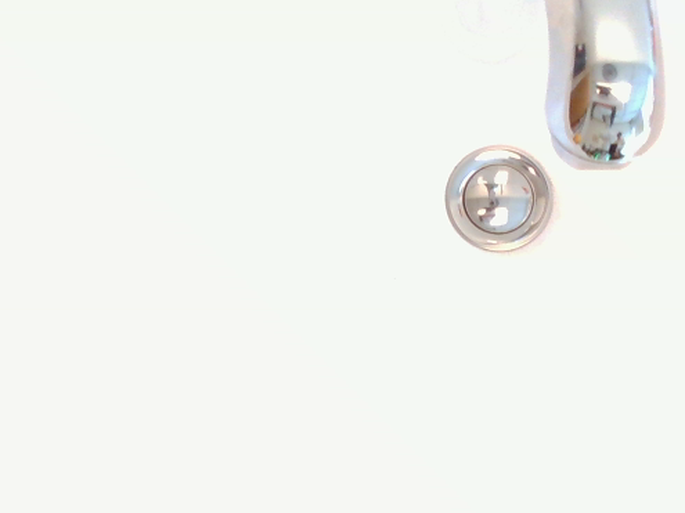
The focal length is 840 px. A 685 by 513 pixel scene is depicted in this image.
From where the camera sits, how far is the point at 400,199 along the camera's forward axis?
474 mm

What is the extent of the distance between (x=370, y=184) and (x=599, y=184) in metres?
0.13

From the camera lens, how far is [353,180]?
477mm

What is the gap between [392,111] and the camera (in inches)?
18.77

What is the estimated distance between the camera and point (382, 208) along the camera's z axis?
1.558 ft

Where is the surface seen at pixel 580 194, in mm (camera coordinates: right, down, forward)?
(132, -35, 464)

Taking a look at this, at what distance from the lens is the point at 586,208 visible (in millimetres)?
464

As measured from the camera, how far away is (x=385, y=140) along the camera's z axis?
47.6 centimetres

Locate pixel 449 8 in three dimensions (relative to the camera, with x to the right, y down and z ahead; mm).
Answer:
(61, -141, 477)

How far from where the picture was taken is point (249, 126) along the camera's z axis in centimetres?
48.1

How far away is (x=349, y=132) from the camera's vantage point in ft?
1.57
